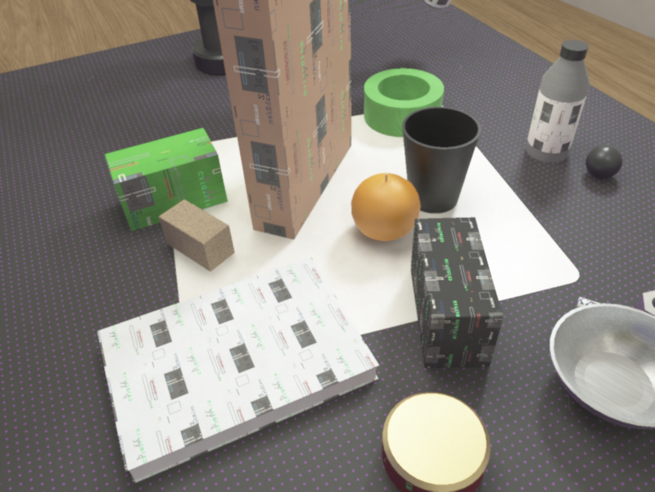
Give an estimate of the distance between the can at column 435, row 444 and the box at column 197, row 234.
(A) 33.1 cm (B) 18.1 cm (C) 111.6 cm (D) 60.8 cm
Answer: A
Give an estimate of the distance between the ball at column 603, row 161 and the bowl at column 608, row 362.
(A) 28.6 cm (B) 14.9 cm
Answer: A
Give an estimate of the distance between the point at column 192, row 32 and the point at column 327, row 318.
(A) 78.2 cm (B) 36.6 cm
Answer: A
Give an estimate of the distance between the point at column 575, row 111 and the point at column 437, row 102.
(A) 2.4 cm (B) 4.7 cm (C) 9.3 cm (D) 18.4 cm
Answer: D
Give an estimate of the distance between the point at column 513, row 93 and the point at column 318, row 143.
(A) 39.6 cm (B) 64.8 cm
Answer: A
